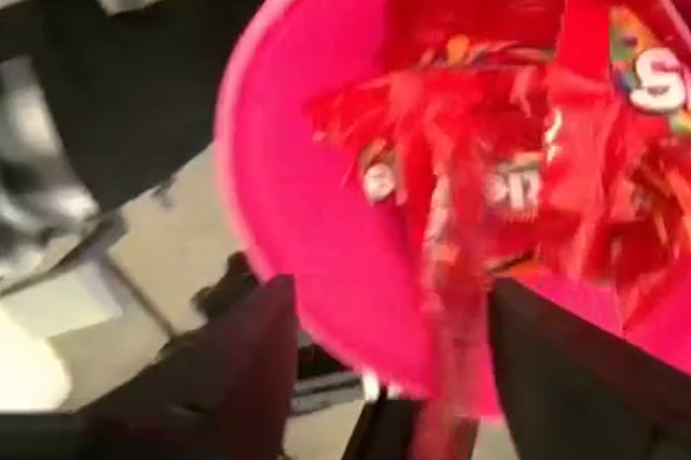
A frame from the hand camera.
1. how much further forward from the jaw tips to the pink basket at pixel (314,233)
around 0.072 meters
2. What lateral offset do the fingertips have to make up to be aligned with the pink basket?
0.020 meters to the left
